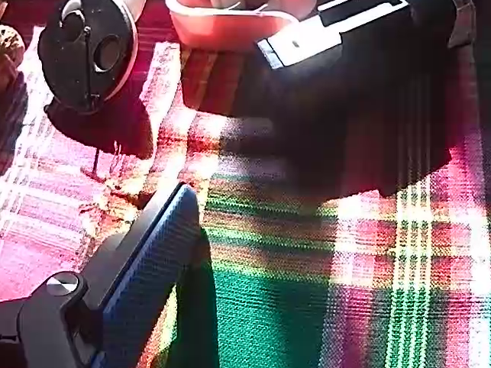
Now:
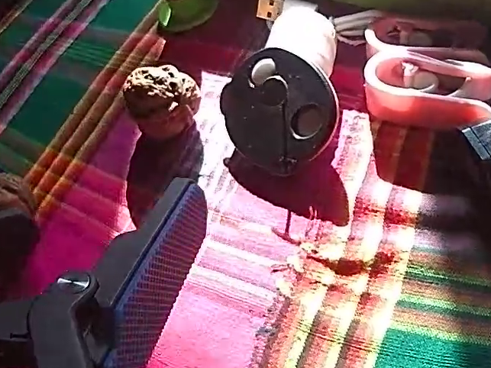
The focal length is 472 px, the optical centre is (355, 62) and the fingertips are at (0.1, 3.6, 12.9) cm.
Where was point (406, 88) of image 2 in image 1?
[208, 9]
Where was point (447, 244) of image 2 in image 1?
[251, 169]
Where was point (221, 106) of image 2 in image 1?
[38, 53]
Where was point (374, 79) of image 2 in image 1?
[175, 4]
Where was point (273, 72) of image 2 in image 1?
[76, 8]
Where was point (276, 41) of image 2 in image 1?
out of view
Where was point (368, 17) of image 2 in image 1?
out of view
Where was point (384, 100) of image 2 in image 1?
[189, 25]
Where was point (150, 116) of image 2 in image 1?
out of view
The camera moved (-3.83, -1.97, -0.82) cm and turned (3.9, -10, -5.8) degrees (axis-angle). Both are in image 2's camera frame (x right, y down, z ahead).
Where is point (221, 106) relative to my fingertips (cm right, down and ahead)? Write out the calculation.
Match in image 1: (38, 53)
Lens distortion: too large to triangulate
Depth by eye ≈ 17.0 cm
Right of the camera ≈ -5.0 cm
Down from the camera ≈ 1.7 cm
From the fingertips = (right, down, depth) - fingertips = (-5.0, 1.7, 17.0) - (0.1, 3.6, 12.9) = (-5.1, -1.9, 4.1) cm
If I closed now, would that point be between the fingertips? no
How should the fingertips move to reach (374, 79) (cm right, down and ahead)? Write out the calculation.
Match in image 1: (175, 4)
Lens distortion: too large to triangulate
Depth by eye ≈ 16.6 cm
Right of the camera = (x - centre x) × depth / focal length = (374 - 355) × 16.6 / 472 = 0.7 cm
Down from the camera = (y - centre y) × depth / focal length = (79 - 62) × 16.6 / 472 = 0.6 cm
From the fingertips = (right, down, depth) - fingertips = (0.7, 0.6, 16.6) - (0.1, 3.6, 12.9) = (0.6, -3.0, 3.7) cm
If I closed now, would that point be between the fingertips? no
